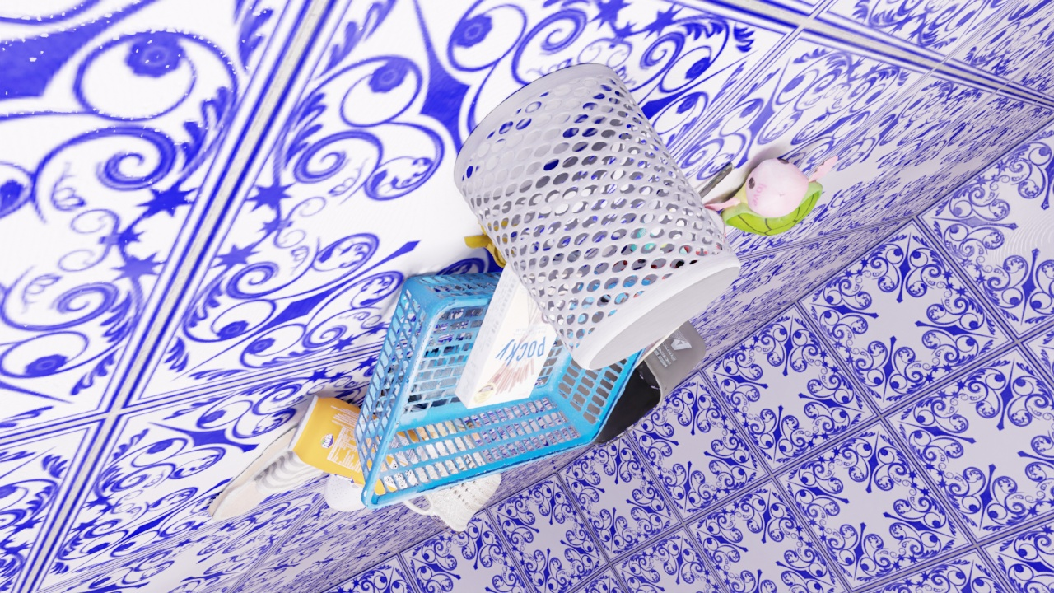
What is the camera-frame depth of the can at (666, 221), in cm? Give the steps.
Edges: (623, 219), (710, 219)
Real size parallel to the image plane ≈ 10.6 cm
Size in pixels = 710 − 623 = 87 px
Focal length ≈ 760 px
Distance = focal length × real size ÷ size in pixels = 760 × 10.6 ÷ 87 = 92.6 cm
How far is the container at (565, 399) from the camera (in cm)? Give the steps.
Edges: (367, 390), (624, 390)
Real size parallel to the image plane ≈ 28.6 cm
Size in pixels = 624 − 367 = 257 px
Distance = focal length × real size ÷ size in pixels = 760 × 28.6 ÷ 257 = 84.6 cm
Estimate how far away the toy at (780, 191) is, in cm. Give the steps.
Edges: (741, 230), (837, 157)
Real size parallel to the image plane ≈ 16.6 cm
Size in pixels = √((837 − 741)² + (230 − 157)²) = 121 px
Distance = focal length × real size ÷ size in pixels = 760 × 16.6 ÷ 121 = 104.3 cm
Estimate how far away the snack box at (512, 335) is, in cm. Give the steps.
Edges: (518, 277), (466, 408)
Real size parallel to the image plane ≈ 13.2 cm
Size in pixels = √((518 − 466)² + (408 − 277)²) = 141 px
Distance = focal length × real size ÷ size in pixels = 760 × 13.2 ÷ 141 = 71.1 cm
